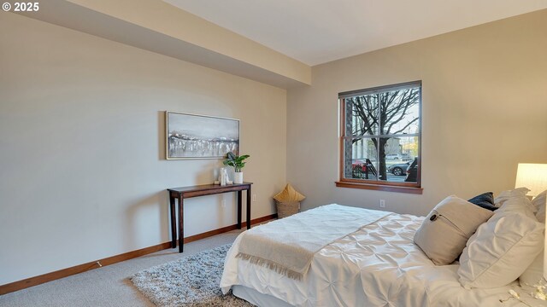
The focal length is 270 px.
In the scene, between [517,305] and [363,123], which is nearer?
[517,305]

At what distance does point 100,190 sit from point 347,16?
326cm

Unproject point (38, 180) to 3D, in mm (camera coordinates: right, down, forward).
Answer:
(-2179, 249, 2545)

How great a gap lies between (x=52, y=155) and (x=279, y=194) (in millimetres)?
3201

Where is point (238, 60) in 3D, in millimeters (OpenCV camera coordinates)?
(-457, -1195, 3545)

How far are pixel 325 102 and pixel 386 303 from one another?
350 cm

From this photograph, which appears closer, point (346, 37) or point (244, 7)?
point (244, 7)

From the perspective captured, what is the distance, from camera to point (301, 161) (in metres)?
4.89

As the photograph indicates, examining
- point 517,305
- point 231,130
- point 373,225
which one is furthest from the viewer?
point 231,130

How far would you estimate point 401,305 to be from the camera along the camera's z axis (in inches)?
56.6

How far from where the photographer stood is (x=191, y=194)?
10.9ft

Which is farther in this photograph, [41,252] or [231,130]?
[231,130]

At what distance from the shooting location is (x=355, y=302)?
159 cm

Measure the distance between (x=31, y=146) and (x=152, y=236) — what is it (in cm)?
156

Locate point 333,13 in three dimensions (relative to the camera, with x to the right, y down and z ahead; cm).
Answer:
(64, -150, 294)

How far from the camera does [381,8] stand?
2.84 metres

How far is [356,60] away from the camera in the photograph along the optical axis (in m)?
4.18

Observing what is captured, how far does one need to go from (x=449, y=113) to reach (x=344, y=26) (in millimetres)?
1708

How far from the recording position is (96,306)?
2.17 metres

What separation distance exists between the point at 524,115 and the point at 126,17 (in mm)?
4174

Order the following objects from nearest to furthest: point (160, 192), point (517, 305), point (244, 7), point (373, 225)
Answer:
point (517, 305), point (373, 225), point (244, 7), point (160, 192)

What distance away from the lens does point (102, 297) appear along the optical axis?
2.30 meters

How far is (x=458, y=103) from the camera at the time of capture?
337 cm
